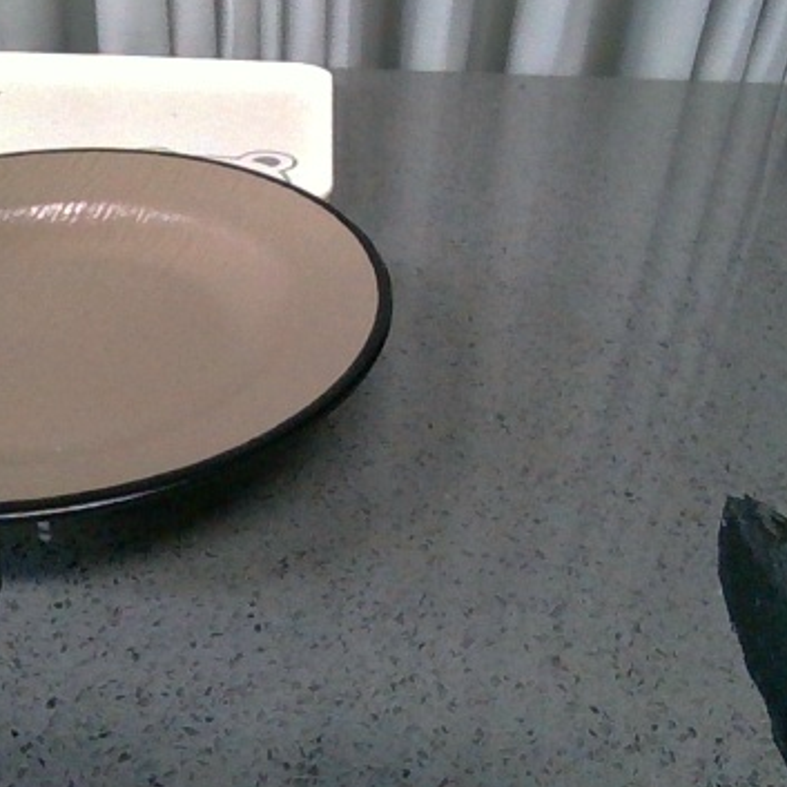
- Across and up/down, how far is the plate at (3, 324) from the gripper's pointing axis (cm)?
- 10.4 centimeters to the left, 9.1 centimeters down
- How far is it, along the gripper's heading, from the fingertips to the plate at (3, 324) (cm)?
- about 20.1 centimeters
